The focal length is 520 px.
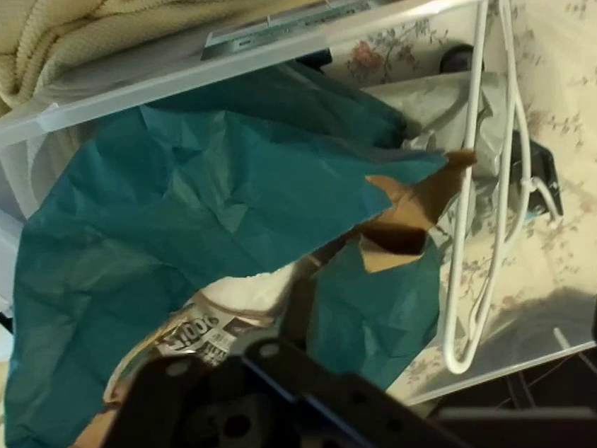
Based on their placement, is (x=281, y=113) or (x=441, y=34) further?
(x=441, y=34)

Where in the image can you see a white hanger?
(459,259)

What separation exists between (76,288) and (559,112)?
568 millimetres

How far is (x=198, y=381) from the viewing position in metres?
0.106

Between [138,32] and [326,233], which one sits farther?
[138,32]

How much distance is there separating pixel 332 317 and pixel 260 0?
12.22 inches

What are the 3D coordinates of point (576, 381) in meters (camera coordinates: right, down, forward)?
(0.431, 0.244, 0.755)

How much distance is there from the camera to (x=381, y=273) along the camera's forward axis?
368 mm

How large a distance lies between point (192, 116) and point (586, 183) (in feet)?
1.842

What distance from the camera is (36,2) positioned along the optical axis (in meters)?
0.507

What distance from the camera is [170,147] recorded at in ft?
1.187

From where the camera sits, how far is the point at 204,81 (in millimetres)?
323

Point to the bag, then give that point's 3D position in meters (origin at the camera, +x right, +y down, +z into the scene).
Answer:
[188,188], at (-0.072, -0.023, 0.357)

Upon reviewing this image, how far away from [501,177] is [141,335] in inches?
14.44

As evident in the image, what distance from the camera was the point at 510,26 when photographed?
53.8 cm

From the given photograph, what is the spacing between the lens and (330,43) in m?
0.317

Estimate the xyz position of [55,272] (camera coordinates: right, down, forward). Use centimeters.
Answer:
(-17.7, 3.6, 40.6)

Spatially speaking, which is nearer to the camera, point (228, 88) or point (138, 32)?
point (228, 88)

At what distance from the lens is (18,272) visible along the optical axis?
1.312 feet
